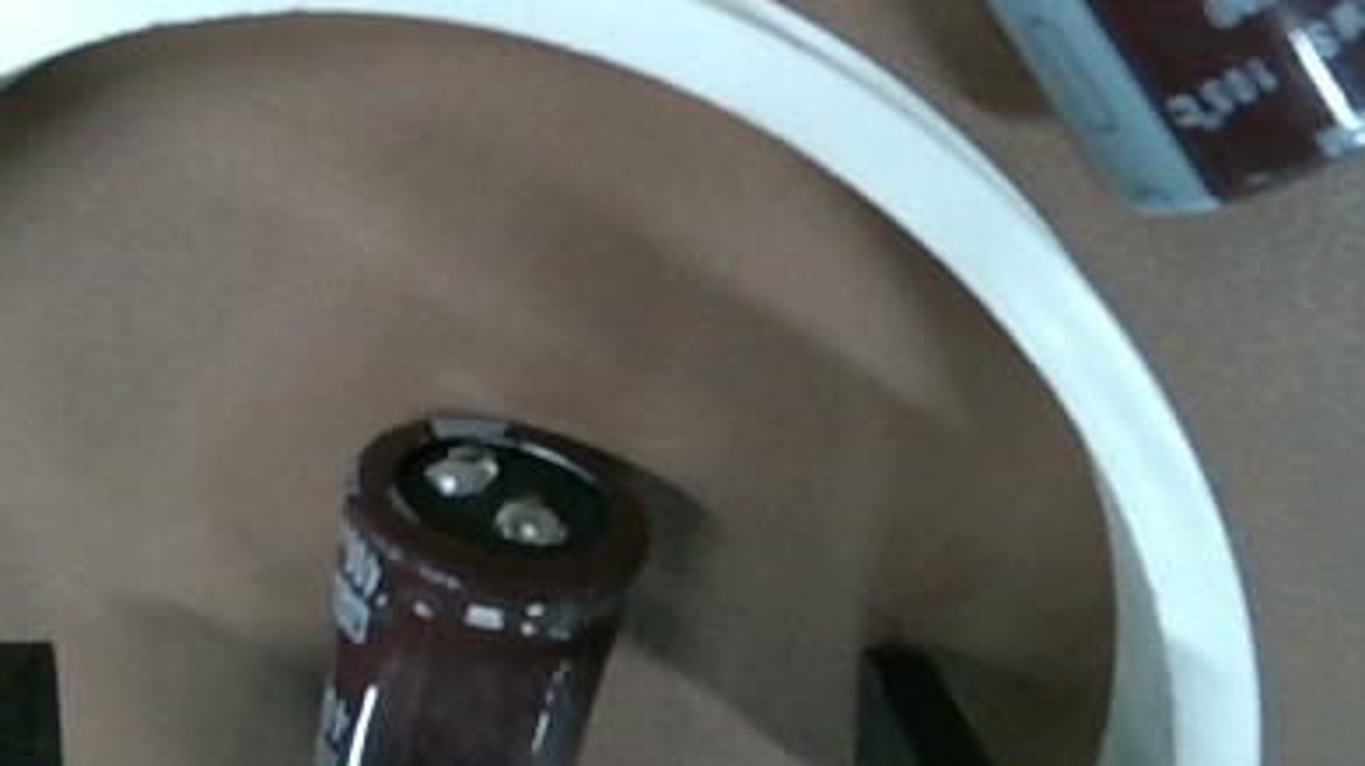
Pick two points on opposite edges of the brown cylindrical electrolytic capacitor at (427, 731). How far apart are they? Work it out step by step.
Actual span ≈ 2.5 cm
Edges: (321, 711), (575, 760)
Apparent span = √((575 - 321)² + (760 - 711)²) = 259 px
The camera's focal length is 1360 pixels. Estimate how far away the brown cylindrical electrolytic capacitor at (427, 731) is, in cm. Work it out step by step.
Distance = focal length × actual span / apparent span = 1360 × 2.5 / 259 = 13.1 cm
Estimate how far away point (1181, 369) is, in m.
0.132
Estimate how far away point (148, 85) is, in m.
0.139
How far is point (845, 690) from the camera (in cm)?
14.9
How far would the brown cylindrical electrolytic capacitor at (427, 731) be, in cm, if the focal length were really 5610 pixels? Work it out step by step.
Distance = focal length × actual span / apparent span = 5610 × 2.5 / 259 = 54.2 cm
